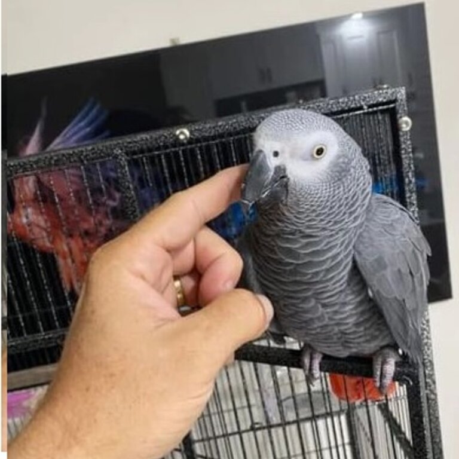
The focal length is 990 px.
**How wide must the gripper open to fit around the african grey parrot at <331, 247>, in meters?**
0.125

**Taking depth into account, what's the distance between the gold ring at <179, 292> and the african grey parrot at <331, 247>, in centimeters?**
12.0

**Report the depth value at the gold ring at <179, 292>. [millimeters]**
649

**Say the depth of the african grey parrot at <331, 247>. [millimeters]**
699

